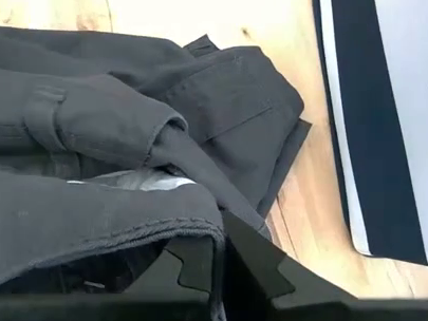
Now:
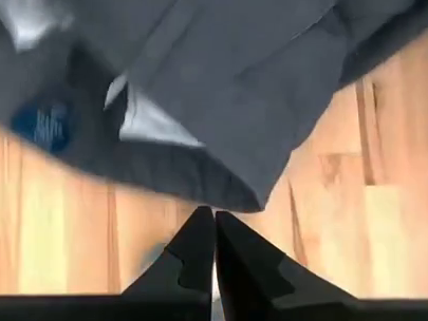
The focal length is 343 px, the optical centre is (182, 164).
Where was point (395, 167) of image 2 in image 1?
[306, 253]
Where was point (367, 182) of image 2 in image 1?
hidden
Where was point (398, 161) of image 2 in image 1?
[307, 246]
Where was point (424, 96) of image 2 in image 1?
[317, 180]
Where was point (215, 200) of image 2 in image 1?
out of view
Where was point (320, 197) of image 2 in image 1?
hidden
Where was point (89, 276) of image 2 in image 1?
out of view
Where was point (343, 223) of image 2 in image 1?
out of view
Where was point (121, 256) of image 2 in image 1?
out of view
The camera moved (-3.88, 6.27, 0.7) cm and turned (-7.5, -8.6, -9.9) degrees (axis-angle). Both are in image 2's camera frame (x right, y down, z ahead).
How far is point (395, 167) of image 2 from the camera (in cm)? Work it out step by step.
Match in image 1: (306, 253)
Lens distortion: small
Corrected for the turn = (306, 253) rotated by (7.5, 8.6, 9.9) degrees = (349, 236)
Parallax in y = 236 - 167 = 69 px
Pixels from centre = 236 - 164 = 72 px
Depth = (focal length * move down - pixels from centre * move ahead) / parallax = (343 * 6.27 - 72 * 0.7) / 69 = (2150.61 - 50.4) / 69 = 2100.21 / 69 = 30.4 cm
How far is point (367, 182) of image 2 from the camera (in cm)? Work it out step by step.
Match in image 1: hidden, so can't triangulate
Depth ~ 29.8 cm
